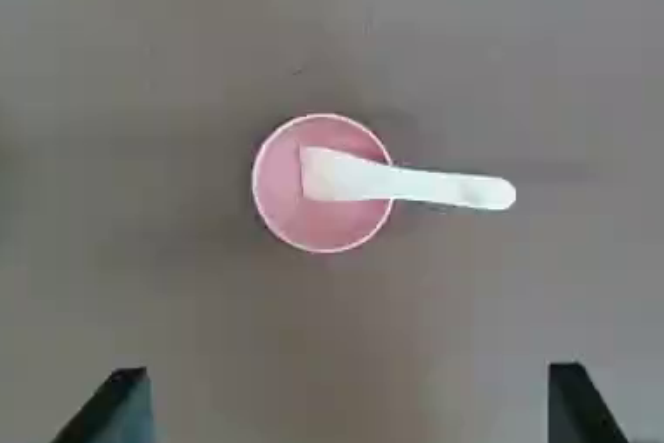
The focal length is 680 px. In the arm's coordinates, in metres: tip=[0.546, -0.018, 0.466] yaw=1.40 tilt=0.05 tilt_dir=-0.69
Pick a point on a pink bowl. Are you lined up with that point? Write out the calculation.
Pink bowl: pixel (311, 225)
Spot straight below the gripper: (396, 114)
Offset right in the picture ≈ -0.075 m
Offset up in the picture ≈ -0.094 m
Picture right, in the arm's axes = (cos(yaw), sin(yaw)) = (cos(1.40), sin(1.40)) = (0.170, 0.985)
Picture up, in the arm's axes = (-sin(yaw), cos(yaw)) = (-0.985, 0.170)
Move = offset right × picture right + offset up × picture up = -0.075 × (0.170, 0.985) + (-0.094) × (-0.985, 0.170) = (0.080, -0.090) m
New position = tip + move = (0.546, -0.018) + (0.080, -0.090) = (0.626, -0.108) m
Distance to move = √(0.080² + (-0.090)²) = 0.120 m
Lined up (within 0.02 m)? 0.120 ≥ 0.02, so no
